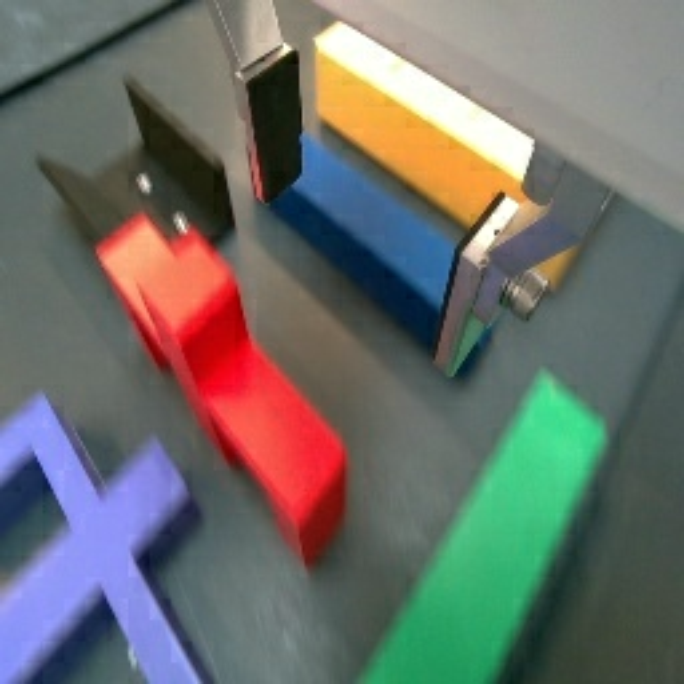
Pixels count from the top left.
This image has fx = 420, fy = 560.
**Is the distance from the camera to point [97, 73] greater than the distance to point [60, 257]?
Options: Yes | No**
Yes

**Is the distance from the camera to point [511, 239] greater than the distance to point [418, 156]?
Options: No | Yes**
No

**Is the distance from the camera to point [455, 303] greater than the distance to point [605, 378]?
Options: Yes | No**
No

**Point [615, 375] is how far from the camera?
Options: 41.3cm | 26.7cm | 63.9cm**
26.7cm

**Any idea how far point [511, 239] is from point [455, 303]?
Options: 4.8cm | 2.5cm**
2.5cm

